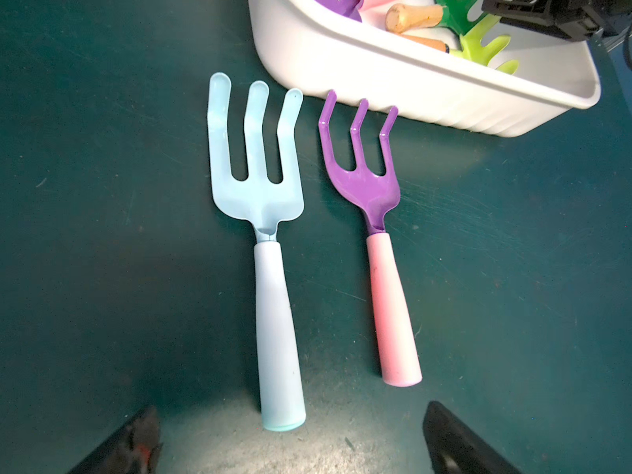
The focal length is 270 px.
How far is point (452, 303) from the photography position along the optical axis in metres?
0.23

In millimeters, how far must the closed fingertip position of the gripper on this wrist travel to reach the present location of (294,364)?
56

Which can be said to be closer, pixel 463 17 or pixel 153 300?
pixel 153 300

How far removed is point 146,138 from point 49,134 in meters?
0.05

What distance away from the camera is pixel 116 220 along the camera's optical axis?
14.5 centimetres

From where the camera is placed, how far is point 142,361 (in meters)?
0.13

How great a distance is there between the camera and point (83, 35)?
164mm

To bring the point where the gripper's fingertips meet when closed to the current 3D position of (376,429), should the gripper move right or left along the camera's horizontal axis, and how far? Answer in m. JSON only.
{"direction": "right", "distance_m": 0.049}

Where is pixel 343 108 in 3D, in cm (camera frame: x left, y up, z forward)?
(-2.3, 10.4, 24.0)

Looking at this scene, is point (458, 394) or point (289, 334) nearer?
point (289, 334)

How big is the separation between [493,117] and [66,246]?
34.5cm

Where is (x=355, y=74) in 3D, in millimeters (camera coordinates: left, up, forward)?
(-27, 108, 199)

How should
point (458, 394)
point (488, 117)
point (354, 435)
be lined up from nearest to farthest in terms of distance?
point (354, 435) → point (458, 394) → point (488, 117)

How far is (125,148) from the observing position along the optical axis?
0.514 feet

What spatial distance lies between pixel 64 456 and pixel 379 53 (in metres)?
0.27

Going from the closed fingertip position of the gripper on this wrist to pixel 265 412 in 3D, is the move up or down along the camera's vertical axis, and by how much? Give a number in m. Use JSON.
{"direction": "down", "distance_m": 0.033}

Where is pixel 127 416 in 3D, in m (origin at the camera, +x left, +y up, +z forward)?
(0.097, -0.086, 0.124)

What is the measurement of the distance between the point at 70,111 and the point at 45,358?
0.431 feet

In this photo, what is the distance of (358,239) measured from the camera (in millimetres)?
211

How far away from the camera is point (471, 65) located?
20.3cm

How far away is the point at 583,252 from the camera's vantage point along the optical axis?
34.0 centimetres

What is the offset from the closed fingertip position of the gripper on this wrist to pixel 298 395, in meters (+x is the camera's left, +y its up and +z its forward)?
(0.002, -0.027, 0.051)

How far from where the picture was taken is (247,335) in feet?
0.52

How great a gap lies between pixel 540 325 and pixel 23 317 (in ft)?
1.30

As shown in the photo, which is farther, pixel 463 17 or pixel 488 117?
pixel 463 17

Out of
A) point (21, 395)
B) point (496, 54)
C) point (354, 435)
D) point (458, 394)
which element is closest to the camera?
point (21, 395)

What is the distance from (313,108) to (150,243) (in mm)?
159
